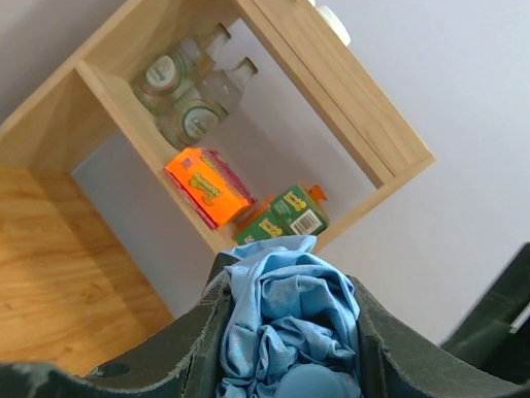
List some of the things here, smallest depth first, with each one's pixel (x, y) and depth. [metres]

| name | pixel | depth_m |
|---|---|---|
| orange box | [214, 191] | 0.567 |
| green box | [295, 208] | 0.585 |
| green box | [266, 226] | 0.598 |
| clear glass bottle | [207, 103] | 0.643 |
| clear glass bottle | [189, 61] | 0.661 |

